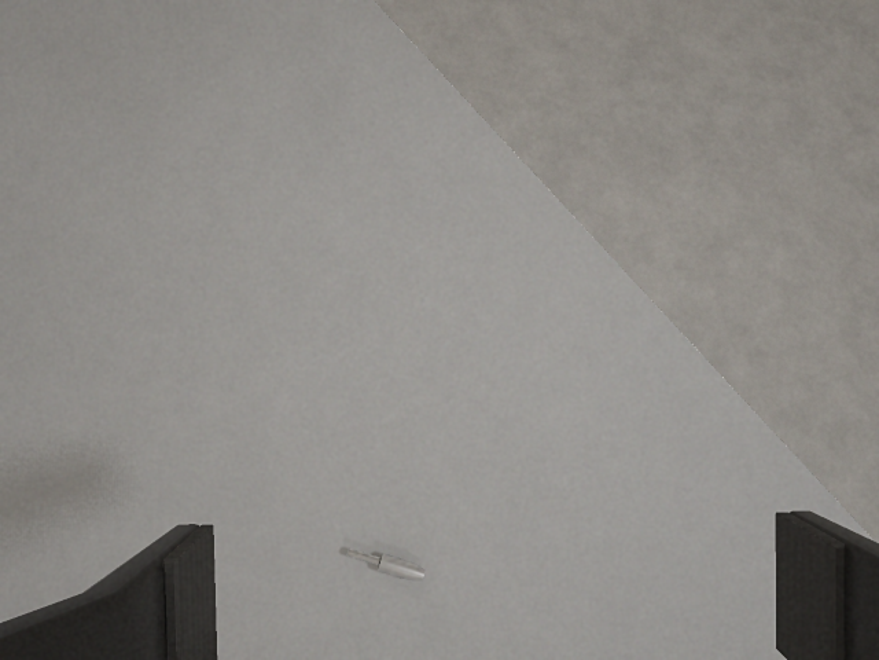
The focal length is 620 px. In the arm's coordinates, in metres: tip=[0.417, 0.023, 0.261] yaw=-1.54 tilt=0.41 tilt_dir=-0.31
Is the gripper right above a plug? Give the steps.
Plug: at (392, 565)
Spot straight below the gripper: (395, 569)
Offset right in the picture ~ -0.002 m
Offset up in the picture ~ 0.002 m
Picture right, in the arm's axes = (cos(yaw), sin(yaw)) = (cos(-1.54), sin(-1.54)) = (0.031, -1.000)
Picture up, in the arm's axes = (-sin(yaw), cos(yaw)) = (1.000, 0.031)
Move = offset right * picture right + offset up * picture up = -0.002 * (0.031, -1.000) + 0.002 * (1.000, 0.031) = (0.002, 0.002) m
Target = tip + move = (0.417, 0.023) + (0.002, 0.002) = (0.419, 0.025) m
Length of the move = sqrt(0.002**2 + 0.002**2) = 0.003 m
Lined up (within 0.02 m)? 0.003 < 0.02, so yes
